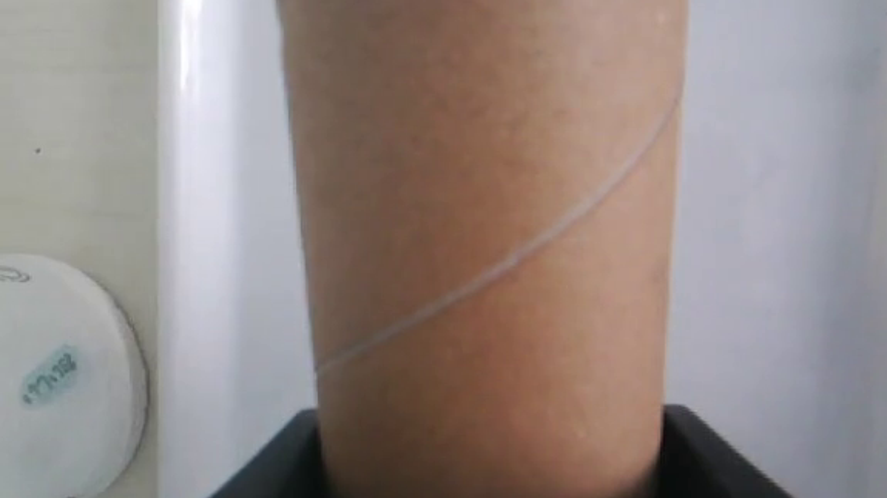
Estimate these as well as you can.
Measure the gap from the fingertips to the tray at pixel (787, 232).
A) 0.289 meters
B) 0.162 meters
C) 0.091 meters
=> C)
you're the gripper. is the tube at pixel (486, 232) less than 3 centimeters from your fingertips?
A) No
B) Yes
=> A)
